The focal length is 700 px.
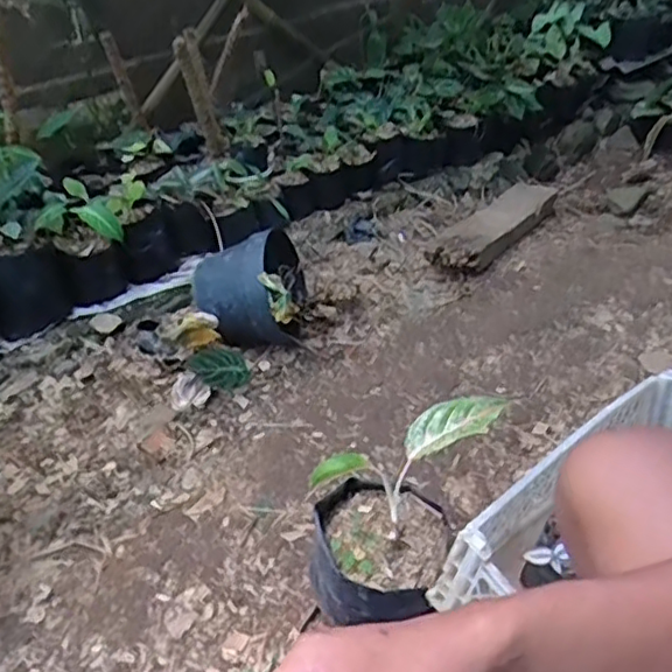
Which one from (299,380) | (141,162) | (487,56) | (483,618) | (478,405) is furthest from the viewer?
(487,56)

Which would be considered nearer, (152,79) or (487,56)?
(152,79)

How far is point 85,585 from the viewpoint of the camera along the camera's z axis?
2.997 ft

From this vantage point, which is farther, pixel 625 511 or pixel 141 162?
pixel 141 162

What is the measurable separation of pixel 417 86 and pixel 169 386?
121.6 cm

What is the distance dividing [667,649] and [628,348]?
998 millimetres

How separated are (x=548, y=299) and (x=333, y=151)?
0.68m

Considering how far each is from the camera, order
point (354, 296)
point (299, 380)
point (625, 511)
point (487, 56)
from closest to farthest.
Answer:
point (625, 511)
point (299, 380)
point (354, 296)
point (487, 56)

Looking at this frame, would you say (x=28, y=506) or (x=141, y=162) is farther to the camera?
(x=141, y=162)

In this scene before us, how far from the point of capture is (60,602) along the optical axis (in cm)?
89.1

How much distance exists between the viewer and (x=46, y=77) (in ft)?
6.19

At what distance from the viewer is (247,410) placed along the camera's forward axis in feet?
3.93

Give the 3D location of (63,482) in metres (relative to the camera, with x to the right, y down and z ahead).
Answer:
(-0.420, 0.226, 1.085)

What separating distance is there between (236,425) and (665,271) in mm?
952

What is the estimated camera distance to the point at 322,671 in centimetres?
34.4

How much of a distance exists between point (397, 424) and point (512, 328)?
1.123 ft

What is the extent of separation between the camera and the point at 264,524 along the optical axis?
0.98m

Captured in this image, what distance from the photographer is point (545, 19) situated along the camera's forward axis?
2290 mm

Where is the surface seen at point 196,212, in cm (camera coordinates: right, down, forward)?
(-30.3, -26.7, 153.0)

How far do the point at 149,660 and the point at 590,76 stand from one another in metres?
2.23

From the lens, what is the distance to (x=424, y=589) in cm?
76.1

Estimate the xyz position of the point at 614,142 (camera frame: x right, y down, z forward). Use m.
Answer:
(0.940, -0.652, 2.377)

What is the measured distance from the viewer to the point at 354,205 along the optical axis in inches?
68.99
